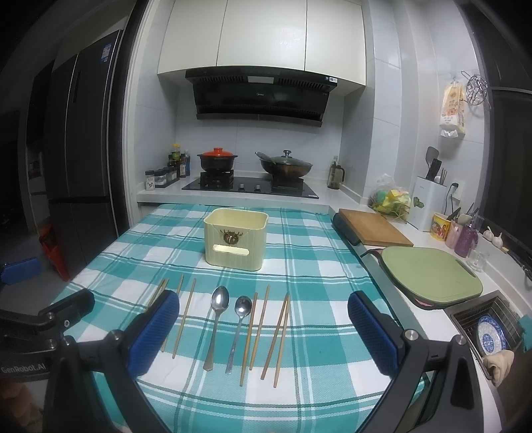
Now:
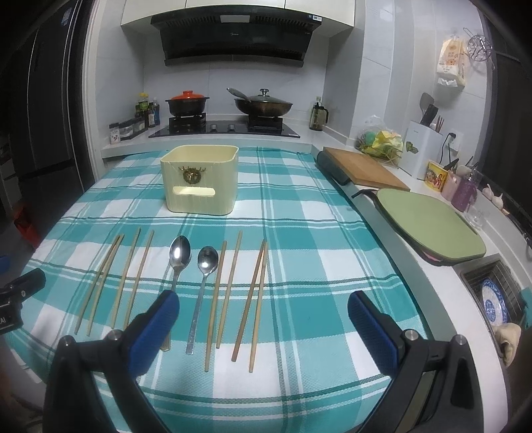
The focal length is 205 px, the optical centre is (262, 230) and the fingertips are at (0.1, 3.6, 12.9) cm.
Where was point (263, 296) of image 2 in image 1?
[286, 335]
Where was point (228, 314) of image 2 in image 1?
[259, 347]
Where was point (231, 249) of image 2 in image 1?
[261, 299]
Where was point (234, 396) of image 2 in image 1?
[262, 402]
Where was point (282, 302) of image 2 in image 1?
[300, 340]
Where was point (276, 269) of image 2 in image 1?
[296, 315]
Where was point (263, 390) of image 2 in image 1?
[283, 400]
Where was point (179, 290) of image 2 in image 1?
[220, 327]
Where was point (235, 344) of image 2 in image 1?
[264, 368]
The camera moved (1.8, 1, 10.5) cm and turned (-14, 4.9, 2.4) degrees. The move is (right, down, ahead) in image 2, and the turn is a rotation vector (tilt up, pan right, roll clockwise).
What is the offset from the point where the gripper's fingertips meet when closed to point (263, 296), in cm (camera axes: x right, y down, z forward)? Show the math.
Same point in image 1: (286, 335)
Lens distortion: too large to triangulate
Estimated depth ≈ 29.3 cm
Right of the camera ≈ 0.1 cm
Down from the camera ≈ 9.8 cm
Offset = (right, down, depth) - fingertips = (0.1, 9.8, 29.3) - (0.1, 3.6, 12.9) = (0.0, 6.2, 16.4) cm
Between the fingers? no
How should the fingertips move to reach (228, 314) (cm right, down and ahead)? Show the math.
Same point in image 1: (259, 347)
Lens distortion: too large to triangulate
Estimated depth ≈ 26.3 cm
Right of the camera ≈ -4.6 cm
Down from the camera ≈ 11.6 cm
Offset = (right, down, depth) - fingertips = (-4.6, 11.6, 26.3) - (0.1, 3.6, 12.9) = (-4.7, 8.0, 13.4) cm
Between the fingers? no
